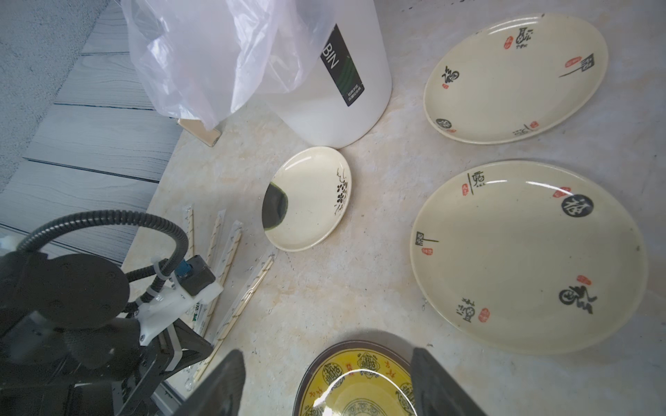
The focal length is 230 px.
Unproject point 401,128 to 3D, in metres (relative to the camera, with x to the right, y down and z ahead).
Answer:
(0.093, -0.110, 0.299)

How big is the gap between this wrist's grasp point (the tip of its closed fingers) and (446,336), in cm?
15.9

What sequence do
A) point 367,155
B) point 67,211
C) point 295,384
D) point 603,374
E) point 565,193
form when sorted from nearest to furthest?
point 603,374 < point 565,193 < point 295,384 < point 367,155 < point 67,211

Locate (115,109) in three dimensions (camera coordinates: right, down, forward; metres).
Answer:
(-0.525, -0.258, 0.574)

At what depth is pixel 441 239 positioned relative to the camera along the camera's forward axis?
0.23 m

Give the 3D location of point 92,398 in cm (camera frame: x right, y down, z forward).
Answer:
(-36.3, 25.3, 35.6)

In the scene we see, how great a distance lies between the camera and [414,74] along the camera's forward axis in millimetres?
317

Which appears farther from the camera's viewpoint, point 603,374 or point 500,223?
point 500,223

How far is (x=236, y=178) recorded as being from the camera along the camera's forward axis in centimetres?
44.8

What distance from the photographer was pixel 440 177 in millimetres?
254

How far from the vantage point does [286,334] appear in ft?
0.94

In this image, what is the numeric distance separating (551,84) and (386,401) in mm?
320

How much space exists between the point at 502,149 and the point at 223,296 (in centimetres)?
39.9

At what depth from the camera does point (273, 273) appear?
0.33m

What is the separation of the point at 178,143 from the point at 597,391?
32.67 inches

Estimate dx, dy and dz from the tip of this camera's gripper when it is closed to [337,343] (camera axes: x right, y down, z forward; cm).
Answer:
(0.9, 7.3, 15.7)

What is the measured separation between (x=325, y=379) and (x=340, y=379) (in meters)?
0.01

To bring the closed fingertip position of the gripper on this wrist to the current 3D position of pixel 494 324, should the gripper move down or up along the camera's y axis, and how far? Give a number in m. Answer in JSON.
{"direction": "down", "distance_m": 0.027}

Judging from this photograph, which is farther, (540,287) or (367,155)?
(367,155)

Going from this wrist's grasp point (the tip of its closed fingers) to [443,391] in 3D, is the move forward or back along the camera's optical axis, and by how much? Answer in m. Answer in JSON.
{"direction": "back", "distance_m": 0.026}

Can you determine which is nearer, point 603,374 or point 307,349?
point 603,374

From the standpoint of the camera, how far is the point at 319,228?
0.30 m

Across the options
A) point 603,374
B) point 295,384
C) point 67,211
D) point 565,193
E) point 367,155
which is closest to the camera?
point 603,374

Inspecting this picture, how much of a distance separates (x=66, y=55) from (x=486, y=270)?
85.3cm

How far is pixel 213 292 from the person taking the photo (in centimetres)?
27.5

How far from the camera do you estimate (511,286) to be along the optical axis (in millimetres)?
193

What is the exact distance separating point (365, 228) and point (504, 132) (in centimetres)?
16.7
